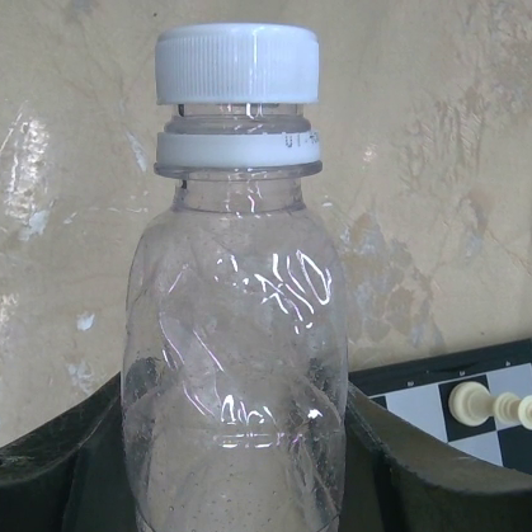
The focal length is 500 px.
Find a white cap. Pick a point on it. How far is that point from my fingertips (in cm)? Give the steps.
Where the fingertips would meet: pixel (232, 372), depth ≈ 14.9 cm
White cap: pixel (211, 62), depth ≈ 7.9 cm
Forward = object depth − fingertip depth = 7.9 − 14.9 = -7.0 cm
Right of the fingertips ≈ -0.3 cm
Down from the fingertips ≈ -5.8 cm
Distance = √(forward² + right² + down²) = √((-7.0)² + (-0.3)² + (-5.8)²) = 9.1 cm
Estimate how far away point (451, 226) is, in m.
0.333
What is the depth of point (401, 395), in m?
0.290
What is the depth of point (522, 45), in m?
0.361
